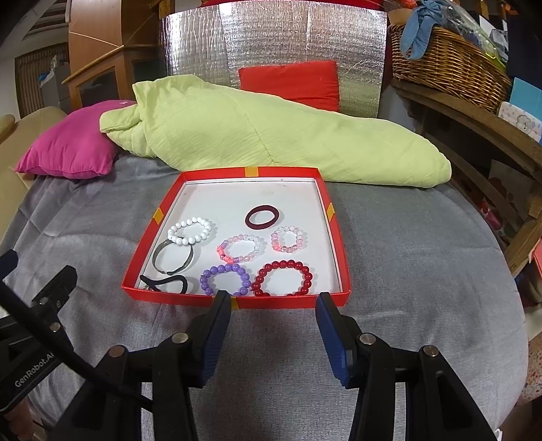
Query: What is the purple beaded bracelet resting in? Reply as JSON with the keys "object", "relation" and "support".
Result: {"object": "purple beaded bracelet", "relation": "in", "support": "red-rimmed tray with a white base"}
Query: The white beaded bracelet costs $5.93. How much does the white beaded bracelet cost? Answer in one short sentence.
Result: The white beaded bracelet costs $5.93.
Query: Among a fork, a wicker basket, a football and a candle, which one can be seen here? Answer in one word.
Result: Basket
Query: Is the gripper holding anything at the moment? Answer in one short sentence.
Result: No, the gripper does not appear to be holding anything.
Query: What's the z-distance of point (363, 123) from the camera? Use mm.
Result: 462 mm
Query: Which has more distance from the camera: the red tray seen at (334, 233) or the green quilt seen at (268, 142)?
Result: the green quilt
